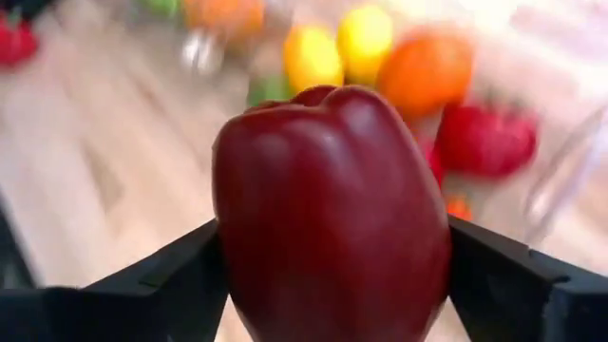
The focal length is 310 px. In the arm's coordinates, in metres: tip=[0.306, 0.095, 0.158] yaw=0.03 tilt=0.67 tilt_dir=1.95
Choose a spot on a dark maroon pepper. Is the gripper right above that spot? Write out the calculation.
Dark maroon pepper: pixel (332, 209)
Spot straight below the gripper: (339, 225)
Offset right in the image ~ 0.007 m (measured parallel to the ground, though from here the point appears left of the landing spot)
Offset up in the image ~ -0.002 m
Image right, in the arm's axes = (cos(yaw), sin(yaw)) = (cos(0.03), sin(0.03)) = (1.000, 0.030)
Image up, in the arm's axes = (-sin(yaw), cos(yaw)) = (-0.030, 1.000)
Move = offset right * image right + offset up * image up = 0.007 * (1.000, 0.030) + (-0.002) * (-0.030, 1.000) = (0.007, -0.002) m
Target = tip + move = (0.306, 0.095) + (0.007, -0.002) = (0.313, 0.093) m
Length of the move = sqrt(0.007**2 + (-0.002)**2) = 0.007 m
Lined up (within 0.02 m)? 0.007 < 0.02, so yes
